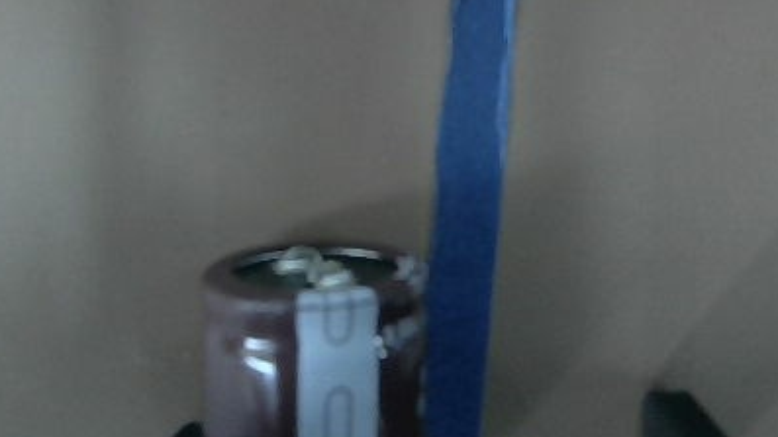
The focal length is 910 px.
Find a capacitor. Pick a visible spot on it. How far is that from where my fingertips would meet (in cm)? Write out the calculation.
Where the fingertips would meet: pixel (426, 434), depth ≈ 16.0 cm
Capacitor: pixel (314, 400), depth ≈ 11.0 cm
Forward = object depth − fingertip depth = 11.0 − 16.0 = -5.0 cm
Right of the fingertips ≈ -1.7 cm
Down from the fingertips ≈ -2.3 cm
Distance = √(forward² + right² + down²) = √((-5.0)² + (-1.7)² + (-2.3)²) = 5.8 cm
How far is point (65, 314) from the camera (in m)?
0.132
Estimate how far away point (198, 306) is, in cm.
13.4
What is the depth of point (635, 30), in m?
0.139
